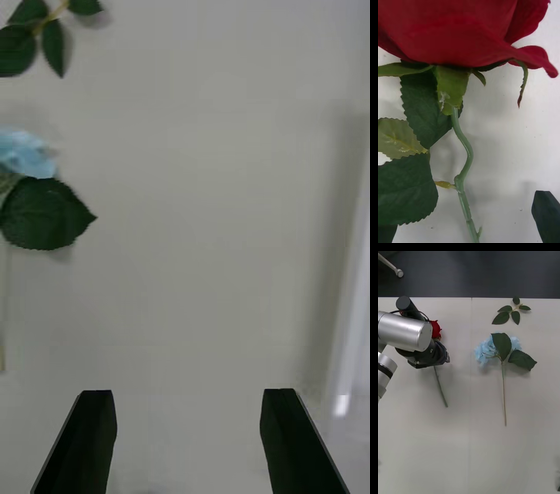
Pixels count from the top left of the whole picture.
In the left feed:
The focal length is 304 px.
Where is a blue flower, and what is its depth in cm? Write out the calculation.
Location: (22, 154)
Endpoints: (28, 133), (28, 176)
Size in pixels = 176 - 133 = 43 px
True size: about 4.8 cm
Depth = focal length * true size / size in pixels = 304 * 4.8 / 43 = 33.9 cm
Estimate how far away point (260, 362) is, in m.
0.320
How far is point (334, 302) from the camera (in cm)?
29.7
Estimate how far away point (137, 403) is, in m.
0.359
